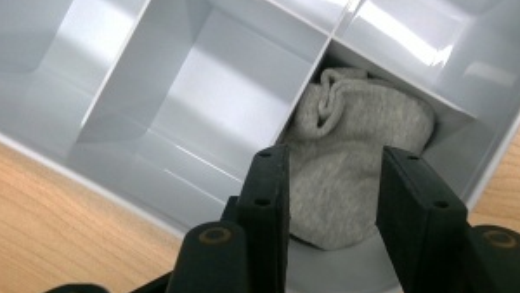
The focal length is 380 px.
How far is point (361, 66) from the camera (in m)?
0.143
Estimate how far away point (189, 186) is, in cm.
16.4
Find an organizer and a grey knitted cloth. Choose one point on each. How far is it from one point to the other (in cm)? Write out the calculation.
Organizer: pixel (130, 65), depth ≈ 14.0 cm
Grey knitted cloth: pixel (357, 117), depth ≈ 14.7 cm
Difference in the image plane ≈ 8.8 cm
Depth difference = 14.7 - 14.0 = 0.7 cm
Straight-line distance = √(difference in the image plane² + depth difference²) = √(8.8² + 0.7²) = 8.8 cm
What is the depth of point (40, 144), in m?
0.115
